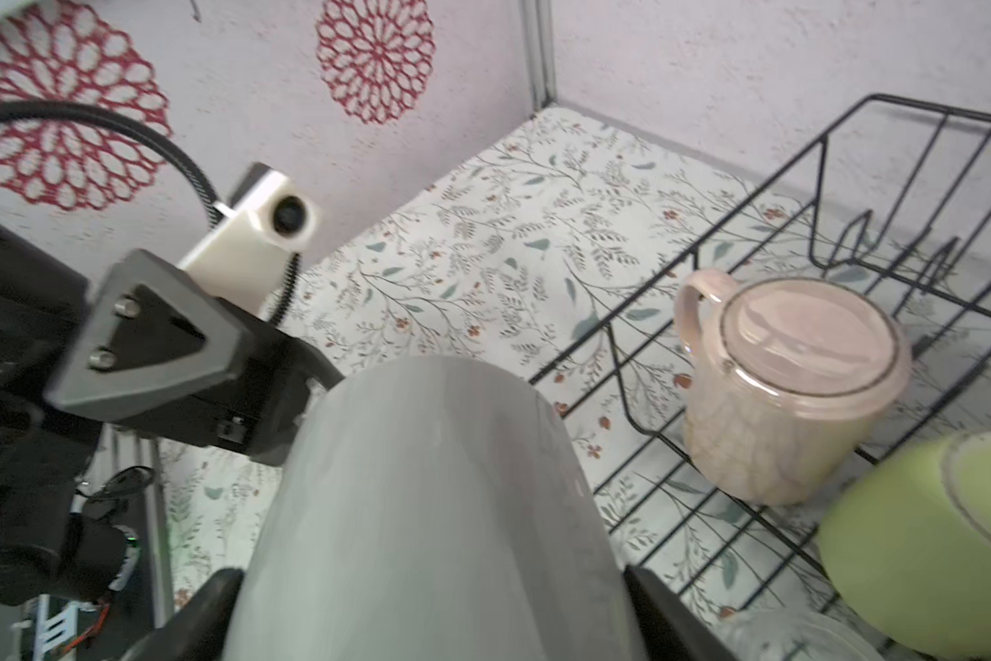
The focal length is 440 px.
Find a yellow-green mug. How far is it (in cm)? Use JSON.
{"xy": [950, 536], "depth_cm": 17.8}
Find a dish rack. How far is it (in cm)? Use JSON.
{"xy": [897, 259], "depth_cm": 35.0}
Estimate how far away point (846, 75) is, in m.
0.40
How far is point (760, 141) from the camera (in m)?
0.49
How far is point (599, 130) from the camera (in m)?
0.62
